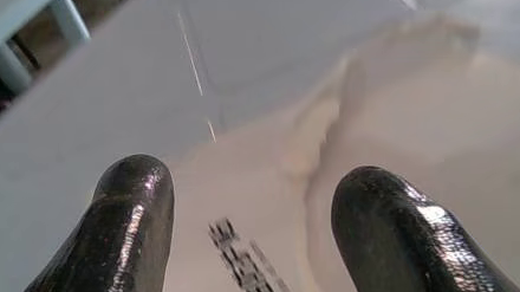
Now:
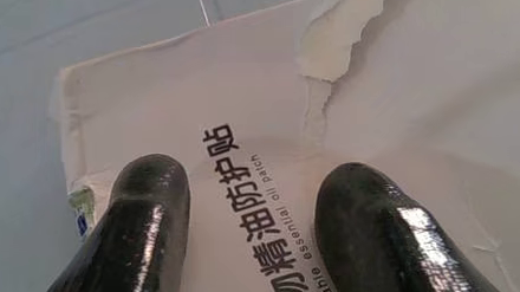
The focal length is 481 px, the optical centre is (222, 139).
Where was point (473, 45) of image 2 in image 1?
[447, 187]
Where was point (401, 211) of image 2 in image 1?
on the gripper
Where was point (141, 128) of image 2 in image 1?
hidden
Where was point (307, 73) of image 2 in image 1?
moved
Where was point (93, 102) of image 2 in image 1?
hidden
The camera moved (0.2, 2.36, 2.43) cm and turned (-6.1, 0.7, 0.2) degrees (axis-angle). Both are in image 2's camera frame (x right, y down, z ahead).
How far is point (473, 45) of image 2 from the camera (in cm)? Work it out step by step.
Match in image 1: (447, 187)
Lens distortion: small
Without the rotation = (447, 187) rotated by (6.1, -0.7, -0.2) degrees = (439, 135)
Disparity in y = 135 − 45 = 90 px
Pixels from centre = 135 − 139 = -4 px
Depth = (focal length × move down − pixels from centre × move ahead) ÷ disparity = (481 × 2.36 − (-4) × 2.43) ÷ 90 = (1135.16 − (-9.72)) ÷ 90 = 1144.88 ÷ 90 = 12.7 cm
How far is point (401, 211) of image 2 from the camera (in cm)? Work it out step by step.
Match in image 1: it moves with the camera, so can't triangulate
Estimated depth ≈ 7.3 cm
